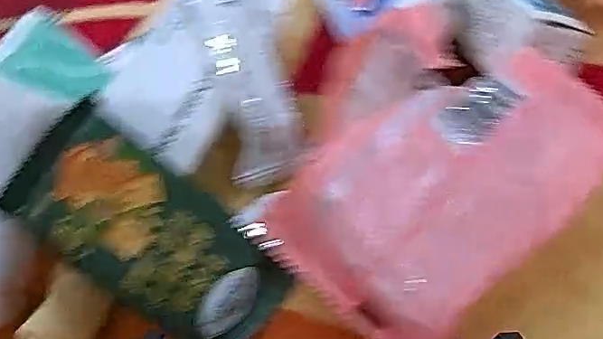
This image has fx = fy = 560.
> Distance of the pink plastic wrapper located at x=425, y=197 from the lens?
a) 14.1 cm
b) 7.8 cm
a
> What's the actual width across the pink plastic wrapper located at x=425, y=197?
a) 9.0 cm
b) 5.6 cm
b
> Tell me the width of the biscuit packet located at x=128, y=221 in the real world.
a) 8.6 cm
b) 2.0 cm
c) 4.2 cm
d) 1.0 cm
c
> What is the distance between the camera and the biscuit packet located at x=128, y=221?
a) 16.3 cm
b) 47.1 cm
c) 80.1 cm
d) 27.7 cm
a
